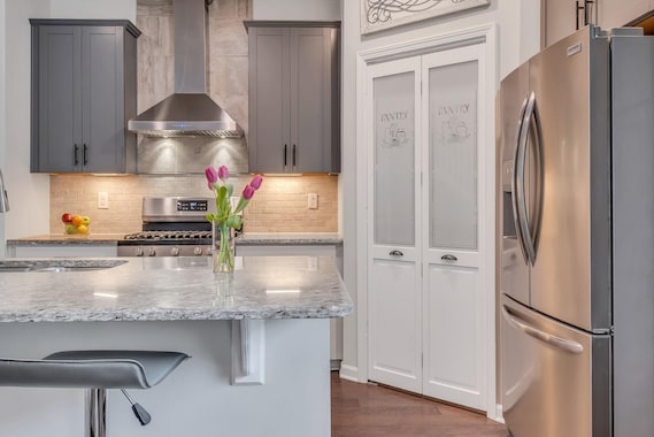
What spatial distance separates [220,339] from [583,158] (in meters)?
1.38

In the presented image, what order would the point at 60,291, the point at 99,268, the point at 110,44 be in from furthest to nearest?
1. the point at 110,44
2. the point at 99,268
3. the point at 60,291

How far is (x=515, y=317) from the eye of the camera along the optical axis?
2.39m

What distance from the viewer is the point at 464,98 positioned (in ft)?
10.0

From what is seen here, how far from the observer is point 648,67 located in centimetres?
182

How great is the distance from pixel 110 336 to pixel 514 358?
1.75 m

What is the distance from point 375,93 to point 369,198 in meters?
0.69

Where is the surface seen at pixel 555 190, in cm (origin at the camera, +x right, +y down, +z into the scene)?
(87, -11, 201)

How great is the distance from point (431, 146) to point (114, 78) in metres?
2.41

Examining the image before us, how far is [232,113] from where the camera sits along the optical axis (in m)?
4.23

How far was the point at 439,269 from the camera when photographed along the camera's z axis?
10.3 ft

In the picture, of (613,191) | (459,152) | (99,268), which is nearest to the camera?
(613,191)

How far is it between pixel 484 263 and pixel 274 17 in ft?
8.57

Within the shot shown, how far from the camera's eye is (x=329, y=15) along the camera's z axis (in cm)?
422

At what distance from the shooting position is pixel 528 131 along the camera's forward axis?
2146 mm

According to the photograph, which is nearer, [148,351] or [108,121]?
[148,351]

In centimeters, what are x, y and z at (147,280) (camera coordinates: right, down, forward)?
(-57, 20, 168)

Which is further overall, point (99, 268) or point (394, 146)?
point (394, 146)

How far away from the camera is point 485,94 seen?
2931mm

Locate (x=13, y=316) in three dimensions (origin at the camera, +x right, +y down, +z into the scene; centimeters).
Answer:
(-72, 23, 121)

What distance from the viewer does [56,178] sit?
4.23 m

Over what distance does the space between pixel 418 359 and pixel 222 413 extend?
6.08ft

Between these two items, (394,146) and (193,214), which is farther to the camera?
(193,214)
